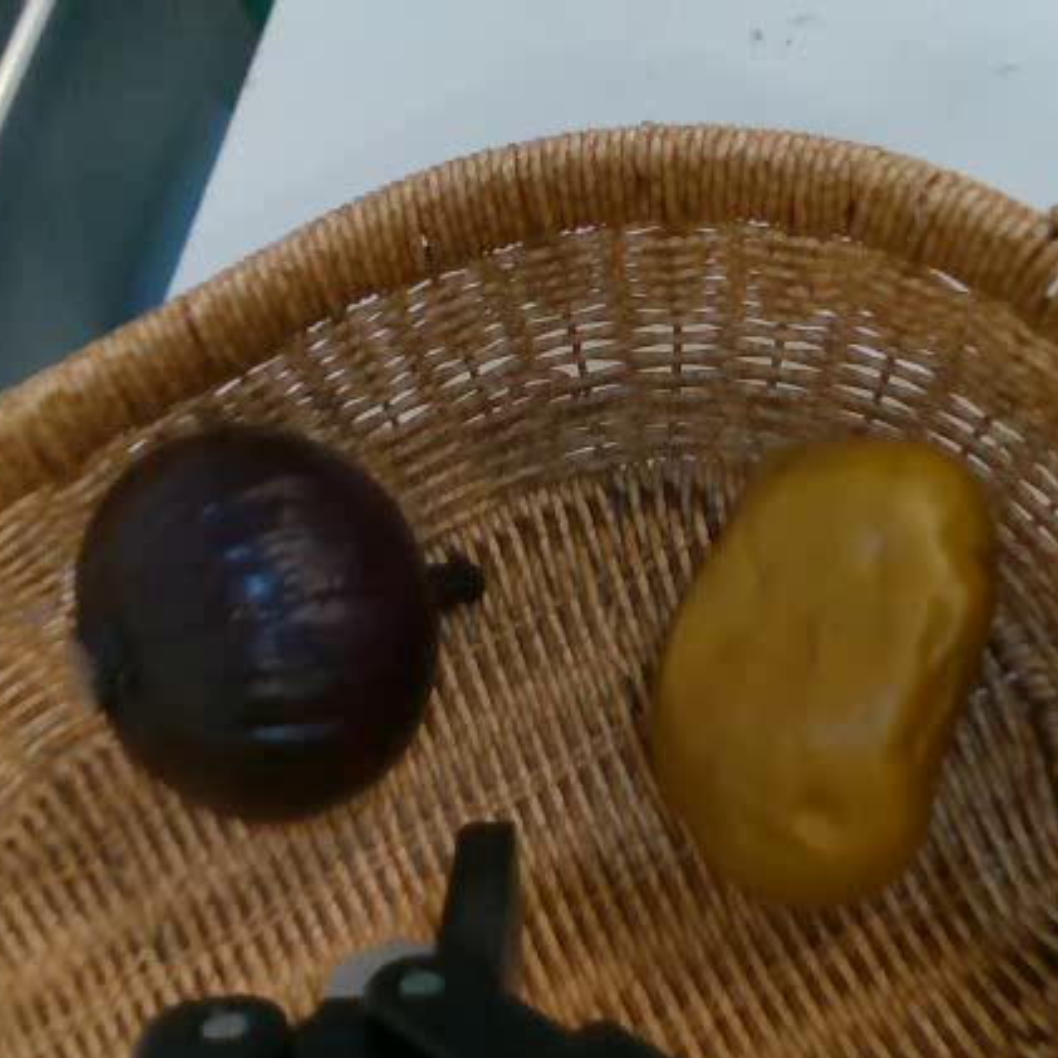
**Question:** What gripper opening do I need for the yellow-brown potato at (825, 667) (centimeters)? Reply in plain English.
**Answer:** The width across the yellow-brown potato at (825, 667) works out to 5.6 cm.

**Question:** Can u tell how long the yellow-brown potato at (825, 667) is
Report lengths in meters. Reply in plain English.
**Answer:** The true length of the yellow-brown potato at (825, 667), not its pixel size, is 0.091 m.

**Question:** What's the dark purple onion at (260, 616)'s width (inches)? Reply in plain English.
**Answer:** The dark purple onion at (260, 616) is approximately 3.0 in in width.

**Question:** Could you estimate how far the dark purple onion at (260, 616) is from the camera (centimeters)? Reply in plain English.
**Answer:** The dark purple onion at (260, 616) appears at a camera distance of 28.5 cm.

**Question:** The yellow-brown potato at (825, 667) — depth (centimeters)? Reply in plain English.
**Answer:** The distance from the camera to the yellow-brown potato at (825, 667) is 27.9 cm.

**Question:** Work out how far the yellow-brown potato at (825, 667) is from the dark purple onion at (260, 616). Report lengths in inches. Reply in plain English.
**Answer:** distance from the yellow-brown potato at (825, 667) to the dark purple onion at (260, 616) is roughly 4.2 in

